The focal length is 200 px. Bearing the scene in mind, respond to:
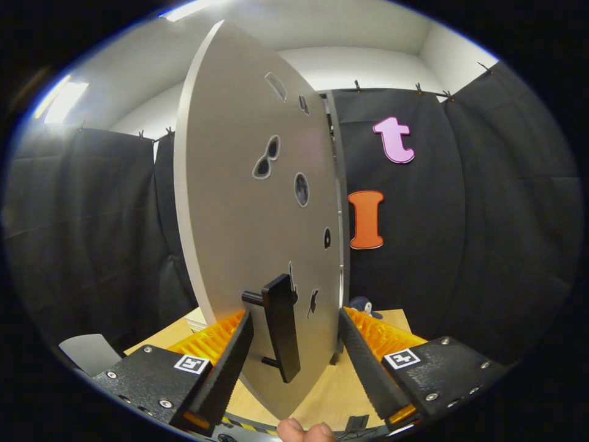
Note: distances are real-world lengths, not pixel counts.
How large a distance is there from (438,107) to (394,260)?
1067mm

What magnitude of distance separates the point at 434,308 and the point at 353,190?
3.031ft

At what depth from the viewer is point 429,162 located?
0.82 m

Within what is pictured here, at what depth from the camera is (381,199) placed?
2.993 feet

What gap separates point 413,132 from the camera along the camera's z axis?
82.4 cm

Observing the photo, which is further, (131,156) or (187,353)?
(131,156)

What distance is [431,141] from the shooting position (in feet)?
2.64

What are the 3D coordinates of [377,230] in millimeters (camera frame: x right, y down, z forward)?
(410, 51, 934)

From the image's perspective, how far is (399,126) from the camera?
841mm

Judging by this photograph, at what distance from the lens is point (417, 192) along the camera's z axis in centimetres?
86.0

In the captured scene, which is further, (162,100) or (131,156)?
(162,100)

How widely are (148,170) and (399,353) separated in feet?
5.12

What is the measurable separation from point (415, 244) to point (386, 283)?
28.2 centimetres

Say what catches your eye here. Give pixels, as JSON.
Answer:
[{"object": "wooden tabletop", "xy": [325, 393]}, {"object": "shoe cabinet door", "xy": [245, 202]}]

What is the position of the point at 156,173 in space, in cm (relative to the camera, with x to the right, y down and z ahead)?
(-95.2, -39.0, 112.4)

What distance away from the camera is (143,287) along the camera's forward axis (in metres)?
0.91

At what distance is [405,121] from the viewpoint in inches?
32.60

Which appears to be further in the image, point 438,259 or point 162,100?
point 162,100
